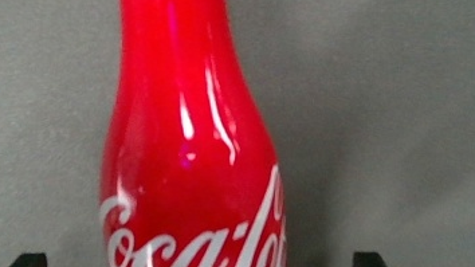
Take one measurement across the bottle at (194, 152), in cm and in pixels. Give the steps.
Actual span ~ 4.5 cm
Endpoints: (102, 158), (273, 148)
Apparent span = sqrt((273 - 102)**2 + (158 - 148)**2) = 171 px
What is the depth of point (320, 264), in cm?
18.2
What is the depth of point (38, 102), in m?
0.168
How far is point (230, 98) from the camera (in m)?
0.128
